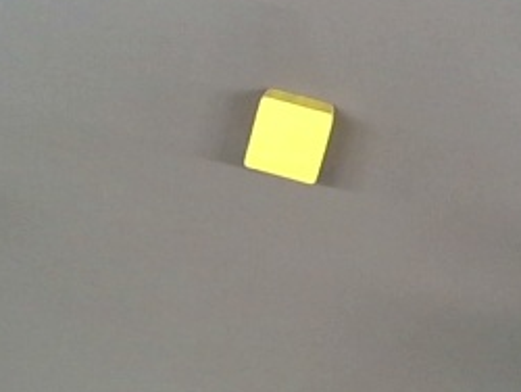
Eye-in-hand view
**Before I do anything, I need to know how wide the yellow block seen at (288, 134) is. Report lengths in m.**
That'd be about 0.05 m.

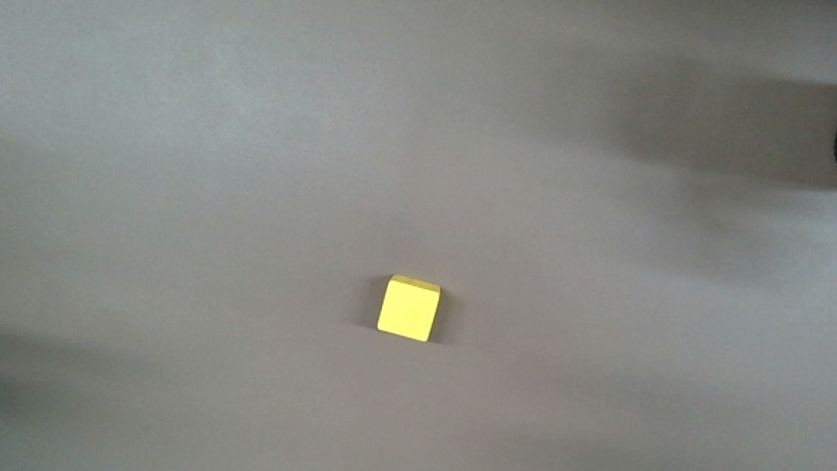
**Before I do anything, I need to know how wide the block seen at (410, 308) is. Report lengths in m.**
That'd be about 0.05 m.

